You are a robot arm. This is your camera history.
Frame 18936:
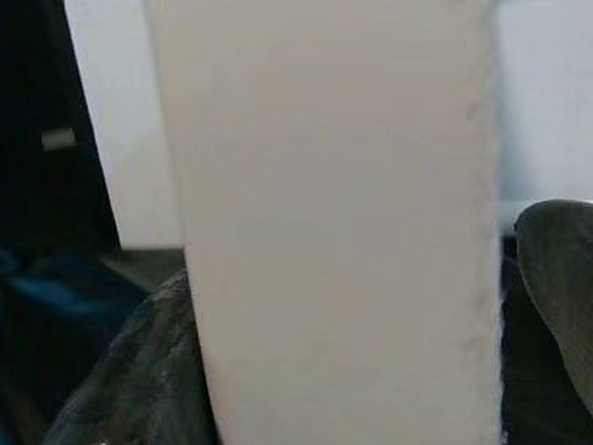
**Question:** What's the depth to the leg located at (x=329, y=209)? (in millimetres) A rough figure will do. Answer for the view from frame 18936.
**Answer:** around 62 millimetres

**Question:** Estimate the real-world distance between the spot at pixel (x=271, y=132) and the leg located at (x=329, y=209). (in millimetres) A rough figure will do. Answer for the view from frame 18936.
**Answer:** around 10 millimetres

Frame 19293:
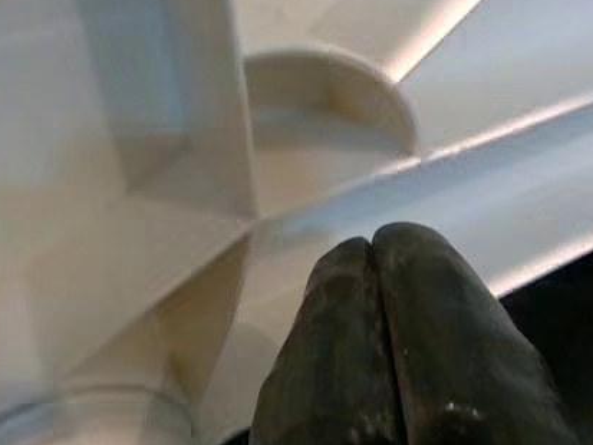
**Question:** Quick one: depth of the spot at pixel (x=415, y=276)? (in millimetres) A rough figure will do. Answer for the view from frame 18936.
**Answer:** around 62 millimetres

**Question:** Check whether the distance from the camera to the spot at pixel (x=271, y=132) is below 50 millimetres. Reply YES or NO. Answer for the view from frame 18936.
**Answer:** NO

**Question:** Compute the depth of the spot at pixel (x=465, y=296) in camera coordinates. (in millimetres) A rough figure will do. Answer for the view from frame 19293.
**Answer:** around 69 millimetres

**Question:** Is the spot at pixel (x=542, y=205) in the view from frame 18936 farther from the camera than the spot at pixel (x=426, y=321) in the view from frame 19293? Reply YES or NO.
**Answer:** YES

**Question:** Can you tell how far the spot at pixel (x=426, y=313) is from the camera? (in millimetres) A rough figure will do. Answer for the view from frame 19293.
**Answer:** around 67 millimetres

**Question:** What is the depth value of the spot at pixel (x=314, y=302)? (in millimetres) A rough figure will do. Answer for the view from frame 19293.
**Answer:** around 74 millimetres

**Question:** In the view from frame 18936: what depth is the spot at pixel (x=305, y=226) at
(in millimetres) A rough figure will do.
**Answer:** around 63 millimetres

